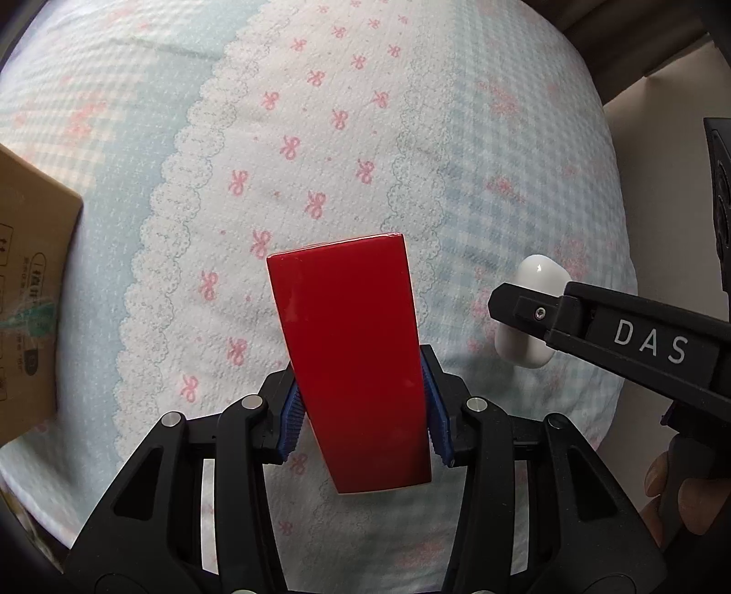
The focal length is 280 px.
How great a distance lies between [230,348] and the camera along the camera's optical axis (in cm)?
14.0

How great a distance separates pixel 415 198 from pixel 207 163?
13.1cm

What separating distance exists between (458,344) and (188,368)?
0.165 m

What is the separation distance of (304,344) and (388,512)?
0.161m

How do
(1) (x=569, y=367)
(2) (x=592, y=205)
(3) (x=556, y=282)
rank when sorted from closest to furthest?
(3) (x=556, y=282)
(1) (x=569, y=367)
(2) (x=592, y=205)

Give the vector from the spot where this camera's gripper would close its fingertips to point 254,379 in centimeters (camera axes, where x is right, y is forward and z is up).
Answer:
(-6.1, 1.1, -2.1)

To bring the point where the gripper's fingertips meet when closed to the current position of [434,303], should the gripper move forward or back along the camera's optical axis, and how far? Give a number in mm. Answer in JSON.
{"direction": "forward", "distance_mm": 39}

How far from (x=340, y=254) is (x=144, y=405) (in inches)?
6.19

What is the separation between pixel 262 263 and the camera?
147 mm

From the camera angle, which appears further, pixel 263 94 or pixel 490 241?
pixel 490 241

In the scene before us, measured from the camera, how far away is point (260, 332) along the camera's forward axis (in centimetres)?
14.5

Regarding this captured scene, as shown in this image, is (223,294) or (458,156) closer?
(223,294)

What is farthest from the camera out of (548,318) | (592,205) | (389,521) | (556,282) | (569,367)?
(592,205)

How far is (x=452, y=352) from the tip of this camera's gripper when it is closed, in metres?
0.070

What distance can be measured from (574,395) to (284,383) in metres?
0.262

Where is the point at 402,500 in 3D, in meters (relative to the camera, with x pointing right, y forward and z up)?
(0.026, 0.150, -0.153)

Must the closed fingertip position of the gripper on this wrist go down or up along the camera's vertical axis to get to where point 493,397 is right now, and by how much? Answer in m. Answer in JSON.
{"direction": "down", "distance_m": 0.050}

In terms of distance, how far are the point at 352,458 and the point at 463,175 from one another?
0.183 m

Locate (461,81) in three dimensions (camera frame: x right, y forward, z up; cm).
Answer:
(8.3, 18.9, 17.2)

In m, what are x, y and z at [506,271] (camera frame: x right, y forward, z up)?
(0.101, 0.184, 0.006)

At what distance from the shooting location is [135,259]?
4.98 inches

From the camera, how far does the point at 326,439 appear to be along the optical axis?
0.085 metres

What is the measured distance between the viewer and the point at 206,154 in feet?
0.458

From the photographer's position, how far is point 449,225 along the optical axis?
0.176 metres

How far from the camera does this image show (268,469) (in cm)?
13.5

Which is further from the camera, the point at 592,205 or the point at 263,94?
the point at 592,205

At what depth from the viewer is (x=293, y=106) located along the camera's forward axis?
153 mm
